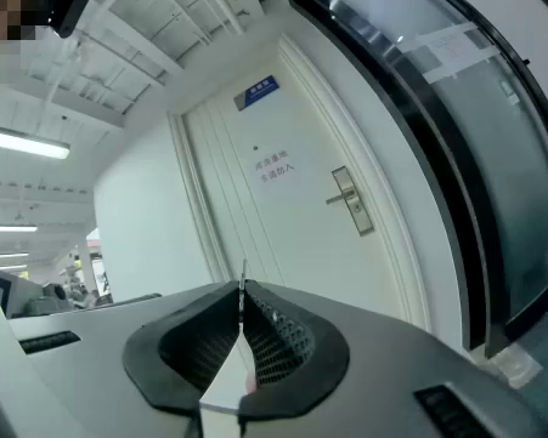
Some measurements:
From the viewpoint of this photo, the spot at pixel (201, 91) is 39.7 in away.
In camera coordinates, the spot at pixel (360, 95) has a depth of 31.6 in.
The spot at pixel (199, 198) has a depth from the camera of 39.9 in.
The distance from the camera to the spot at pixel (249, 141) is 37.9 in.
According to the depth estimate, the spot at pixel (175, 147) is 40.1 in from the camera.
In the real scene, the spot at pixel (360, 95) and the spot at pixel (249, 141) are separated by 25.4 in, point to point.
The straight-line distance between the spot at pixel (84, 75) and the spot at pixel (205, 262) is 69.7 in.
